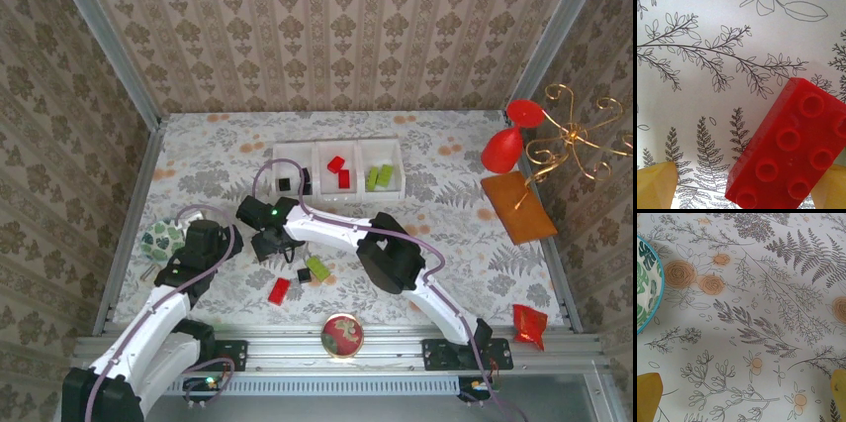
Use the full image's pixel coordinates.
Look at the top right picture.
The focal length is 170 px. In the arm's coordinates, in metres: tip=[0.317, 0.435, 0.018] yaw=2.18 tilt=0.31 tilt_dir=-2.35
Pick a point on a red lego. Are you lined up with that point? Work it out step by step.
Red lego: at (795, 145)
Where the gripper would land: (742, 169)
Gap right in the image: about 0.023 m
Gap up in the image: about 0.022 m
Image right, in the arm's axes = (cos(yaw), sin(yaw)) = (cos(2.18), sin(2.18)) = (-0.572, 0.820)
Image up, in the arm's axes = (-sin(yaw), cos(yaw)) = (-0.820, -0.572)
Move = gap right * image right + gap up * image up = 0.023 * (-0.572, 0.820) + 0.022 * (-0.820, -0.572) = (-0.031, 0.006) m
Goal = tip + move = (0.317, 0.435) + (-0.031, 0.006) = (0.286, 0.441) m
Length of the move = sqrt((-0.031)^2 + 0.006^2) = 0.032 m
Lined up (within 0.02 m)? 0.032 >= 0.02, so no
